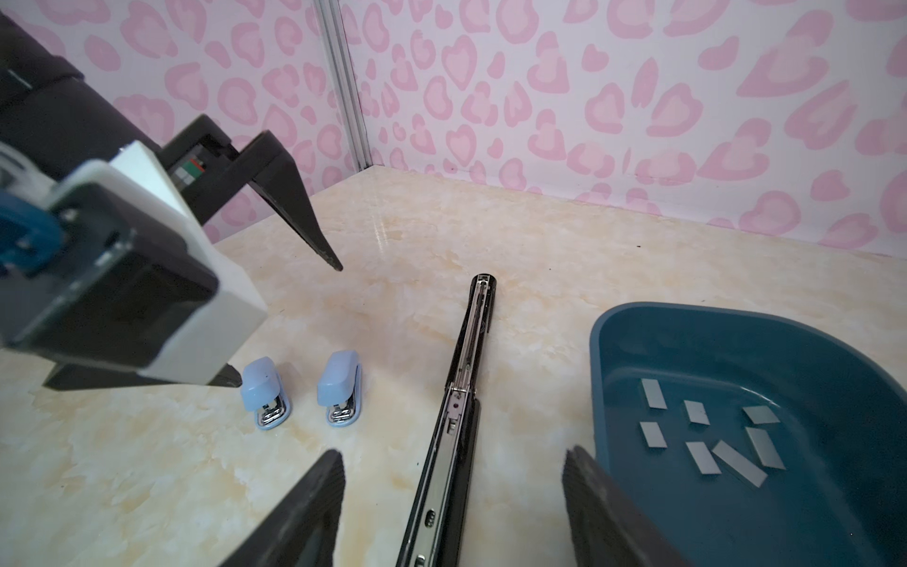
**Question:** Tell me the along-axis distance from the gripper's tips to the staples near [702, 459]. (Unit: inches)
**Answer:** about 3.1in

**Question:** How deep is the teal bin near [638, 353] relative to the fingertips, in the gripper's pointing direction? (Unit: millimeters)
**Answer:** about 148mm

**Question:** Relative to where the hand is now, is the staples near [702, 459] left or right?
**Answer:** right

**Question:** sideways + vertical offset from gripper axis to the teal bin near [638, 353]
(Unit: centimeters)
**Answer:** right 15.8cm, down 8.0cm

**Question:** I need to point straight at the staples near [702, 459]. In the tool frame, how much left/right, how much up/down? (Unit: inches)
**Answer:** right 6.8in, down 4.2in

